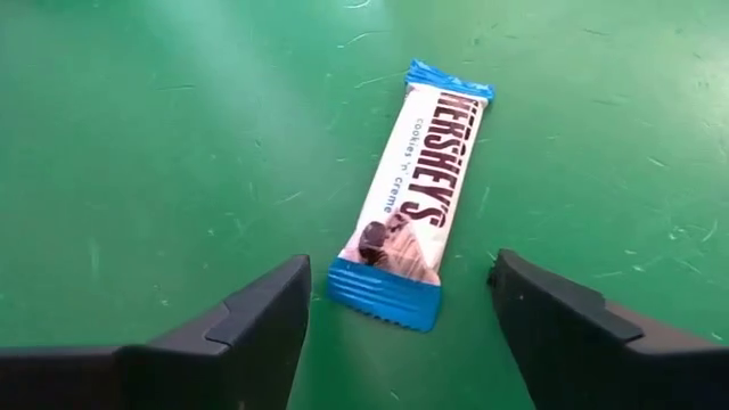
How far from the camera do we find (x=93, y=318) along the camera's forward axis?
12.3 centimetres

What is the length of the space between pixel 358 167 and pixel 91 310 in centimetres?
10.4

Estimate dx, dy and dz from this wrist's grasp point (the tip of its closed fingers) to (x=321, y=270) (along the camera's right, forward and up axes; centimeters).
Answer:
(-2.6, 1.0, -0.2)

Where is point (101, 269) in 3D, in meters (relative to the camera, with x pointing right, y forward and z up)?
(-0.096, 0.131, -0.023)

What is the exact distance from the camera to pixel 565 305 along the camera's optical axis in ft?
0.236

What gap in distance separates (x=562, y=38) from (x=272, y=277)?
144 mm

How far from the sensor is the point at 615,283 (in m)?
0.104

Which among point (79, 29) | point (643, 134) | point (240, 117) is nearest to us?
point (643, 134)

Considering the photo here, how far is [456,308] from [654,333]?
5.3cm

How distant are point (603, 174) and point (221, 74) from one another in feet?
0.522

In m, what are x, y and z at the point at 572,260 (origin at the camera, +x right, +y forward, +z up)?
(0.060, 0.109, -0.016)

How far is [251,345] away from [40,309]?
0.114m

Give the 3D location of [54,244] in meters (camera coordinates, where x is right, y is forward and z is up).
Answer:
(-0.121, 0.139, -0.015)

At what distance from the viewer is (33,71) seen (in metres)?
0.190

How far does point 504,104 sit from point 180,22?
167mm

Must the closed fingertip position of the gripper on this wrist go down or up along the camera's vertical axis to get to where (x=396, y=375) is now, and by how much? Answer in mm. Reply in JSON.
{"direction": "down", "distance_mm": 28}

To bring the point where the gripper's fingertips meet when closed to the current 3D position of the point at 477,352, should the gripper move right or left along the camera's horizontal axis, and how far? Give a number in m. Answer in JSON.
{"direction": "right", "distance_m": 0.019}

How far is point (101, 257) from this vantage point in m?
0.133

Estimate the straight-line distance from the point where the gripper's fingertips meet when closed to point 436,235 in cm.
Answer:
1.3

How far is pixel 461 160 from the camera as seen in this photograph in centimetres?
12.2

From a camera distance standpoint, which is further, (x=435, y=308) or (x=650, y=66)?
(x=650, y=66)

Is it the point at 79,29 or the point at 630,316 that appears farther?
the point at 79,29

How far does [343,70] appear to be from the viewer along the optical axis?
0.157 metres

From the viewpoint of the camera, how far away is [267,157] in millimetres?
142

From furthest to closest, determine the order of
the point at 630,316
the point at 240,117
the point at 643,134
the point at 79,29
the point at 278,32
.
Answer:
the point at 79,29
the point at 278,32
the point at 240,117
the point at 643,134
the point at 630,316

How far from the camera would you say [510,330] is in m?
0.094
